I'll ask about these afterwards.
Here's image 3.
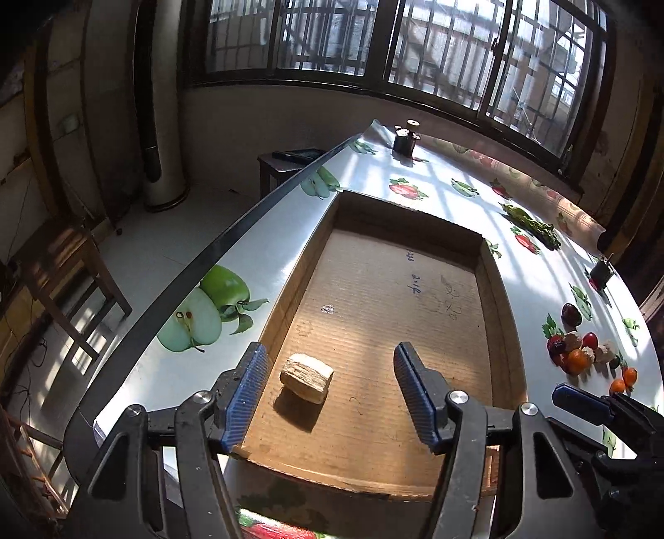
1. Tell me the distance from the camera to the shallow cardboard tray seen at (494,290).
24.2 cm
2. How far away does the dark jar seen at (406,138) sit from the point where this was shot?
56.4 cm
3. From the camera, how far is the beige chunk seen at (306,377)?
15.1 cm
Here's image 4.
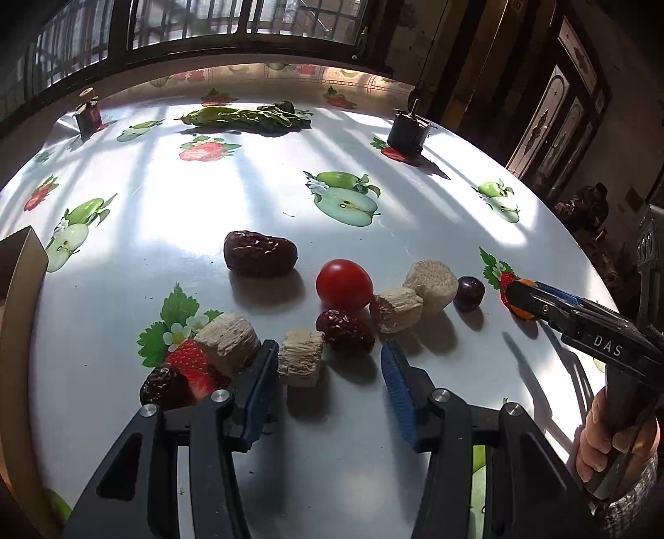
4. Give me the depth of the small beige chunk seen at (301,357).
10.5 cm
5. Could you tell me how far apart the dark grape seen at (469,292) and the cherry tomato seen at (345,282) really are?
9.5 cm
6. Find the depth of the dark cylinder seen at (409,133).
32.1 cm
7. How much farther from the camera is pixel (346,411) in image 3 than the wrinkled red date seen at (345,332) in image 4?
3.9 cm
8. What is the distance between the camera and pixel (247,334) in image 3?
19.4 cm
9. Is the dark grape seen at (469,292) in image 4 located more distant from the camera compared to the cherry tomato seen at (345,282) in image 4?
yes
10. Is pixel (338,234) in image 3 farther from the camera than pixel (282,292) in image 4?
yes
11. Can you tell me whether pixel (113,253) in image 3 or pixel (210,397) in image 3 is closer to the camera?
pixel (210,397) in image 3
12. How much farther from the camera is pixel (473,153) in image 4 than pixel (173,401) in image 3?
23.8 cm
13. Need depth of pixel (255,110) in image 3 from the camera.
124.0 cm
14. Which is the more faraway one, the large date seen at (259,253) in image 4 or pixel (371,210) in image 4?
pixel (371,210) in image 4
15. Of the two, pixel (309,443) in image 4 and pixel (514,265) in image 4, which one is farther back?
pixel (514,265) in image 4
